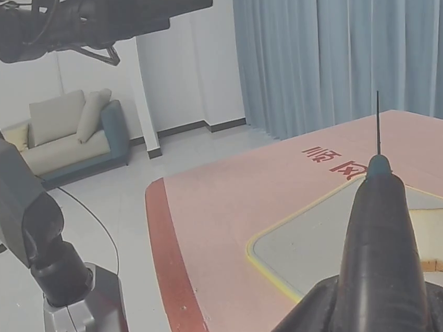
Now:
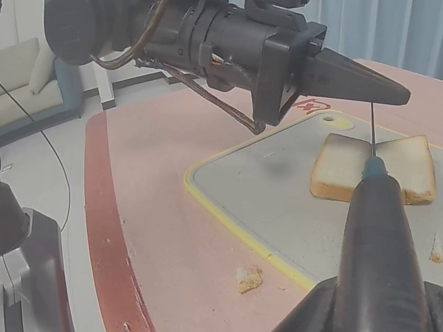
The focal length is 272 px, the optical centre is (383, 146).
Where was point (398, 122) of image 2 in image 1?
[429, 179]
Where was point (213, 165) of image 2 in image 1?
[269, 237]
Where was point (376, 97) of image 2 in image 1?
moved
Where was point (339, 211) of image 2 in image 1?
hidden
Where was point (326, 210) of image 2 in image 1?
hidden
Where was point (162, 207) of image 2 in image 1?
[228, 277]
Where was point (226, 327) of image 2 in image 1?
out of view
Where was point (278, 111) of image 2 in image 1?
moved
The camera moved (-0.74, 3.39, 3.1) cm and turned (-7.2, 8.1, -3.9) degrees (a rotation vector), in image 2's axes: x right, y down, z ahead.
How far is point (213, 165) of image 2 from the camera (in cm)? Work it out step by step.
Match in image 1: (269, 237)
Lens distortion: too large to triangulate
Estimated depth ≈ 21.2 cm
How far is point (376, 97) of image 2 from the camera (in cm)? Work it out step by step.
Match in image 1: it moved, so can't triangulate
Estimated depth ≈ 19.1 cm
